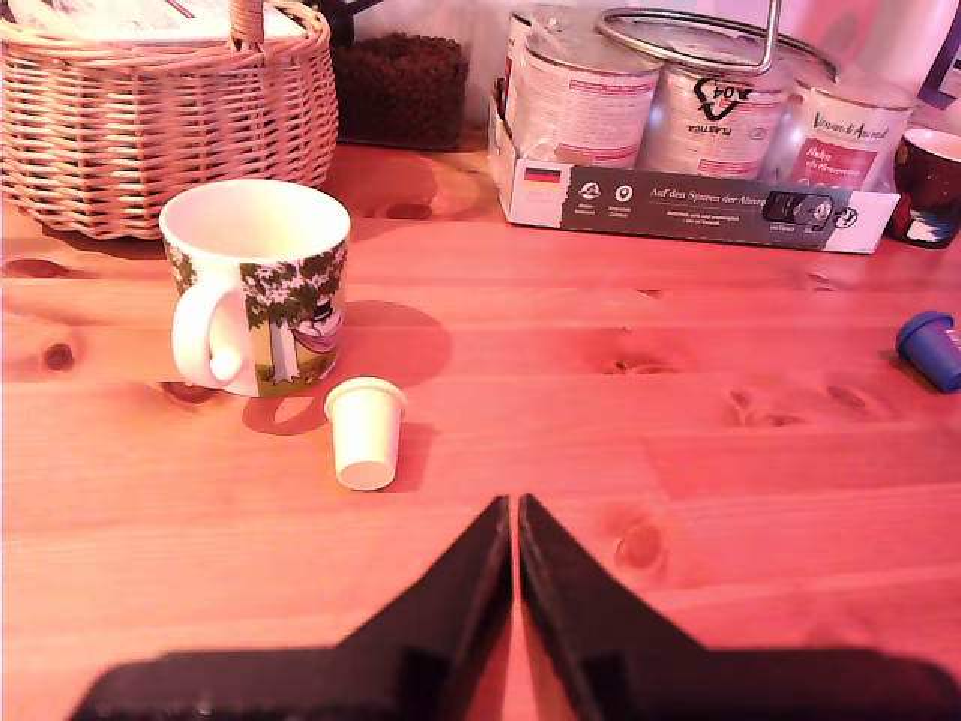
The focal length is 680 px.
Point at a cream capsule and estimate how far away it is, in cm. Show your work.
Location: (365, 434)
Edges: (364, 377), (364, 490)
Apparent span = 490 - 377 = 113 px
Real span ≈ 4.9 cm
Depth = focal length * real span / apparent span = 680 * 4.9 / 113 = 29.5 cm
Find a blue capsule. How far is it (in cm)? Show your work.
Location: (931, 349)
Edges: (927, 311), (927, 380)
Apparent span = 380 - 311 = 69 px
Real span ≈ 4.3 cm
Depth = focal length * real span / apparent span = 680 * 4.3 / 69 = 42.4 cm
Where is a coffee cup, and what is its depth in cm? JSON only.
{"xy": [259, 286], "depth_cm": 28.7}
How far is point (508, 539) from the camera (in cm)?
10.8
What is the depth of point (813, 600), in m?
0.28
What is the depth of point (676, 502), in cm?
31.7
